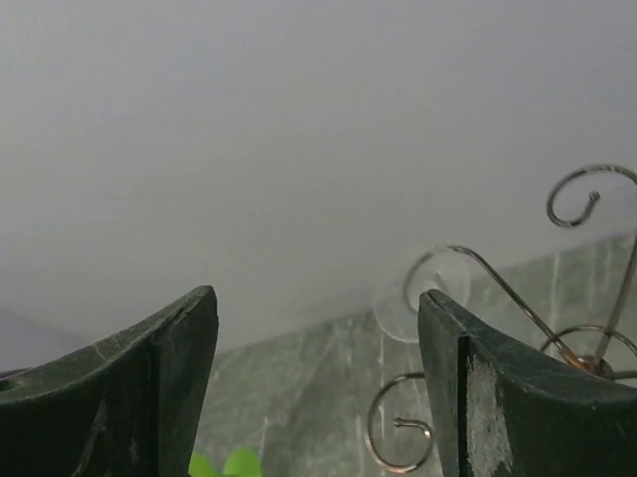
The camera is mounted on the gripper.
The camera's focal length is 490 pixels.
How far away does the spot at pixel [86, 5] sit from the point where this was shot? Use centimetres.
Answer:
40.6 centimetres
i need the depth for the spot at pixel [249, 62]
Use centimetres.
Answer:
44.0 centimetres
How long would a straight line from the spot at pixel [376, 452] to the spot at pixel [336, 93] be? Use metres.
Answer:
0.458 metres
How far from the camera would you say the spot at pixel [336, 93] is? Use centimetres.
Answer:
46.2 centimetres
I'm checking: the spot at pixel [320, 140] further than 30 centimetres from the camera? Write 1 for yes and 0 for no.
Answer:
1
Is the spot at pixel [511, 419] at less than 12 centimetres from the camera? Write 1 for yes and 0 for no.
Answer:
1
